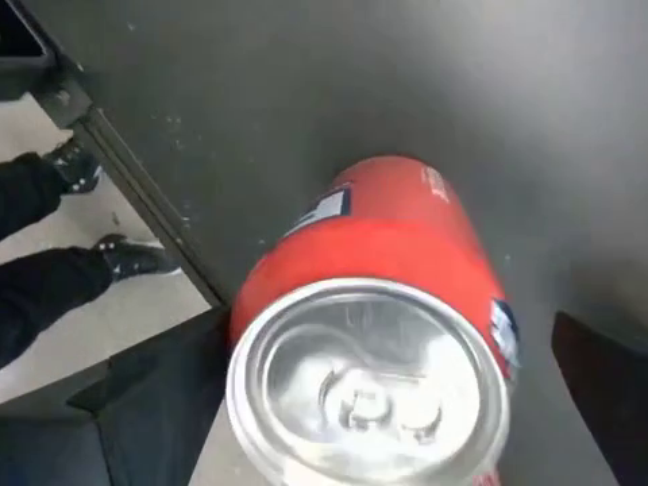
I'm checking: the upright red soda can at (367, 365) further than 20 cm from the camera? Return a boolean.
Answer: false
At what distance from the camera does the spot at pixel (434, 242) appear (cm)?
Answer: It's about 8.7 cm away.
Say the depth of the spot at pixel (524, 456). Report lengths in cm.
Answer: 22.4 cm.
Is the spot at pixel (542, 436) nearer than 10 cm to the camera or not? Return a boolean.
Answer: false
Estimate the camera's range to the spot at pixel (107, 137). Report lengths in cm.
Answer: That's 21.1 cm.
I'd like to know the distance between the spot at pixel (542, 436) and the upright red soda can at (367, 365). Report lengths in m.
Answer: They're about 0.187 m apart.
